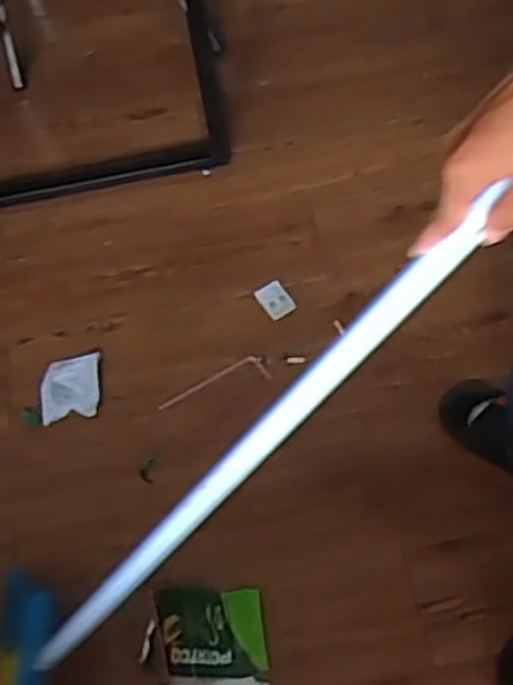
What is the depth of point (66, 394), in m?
1.425
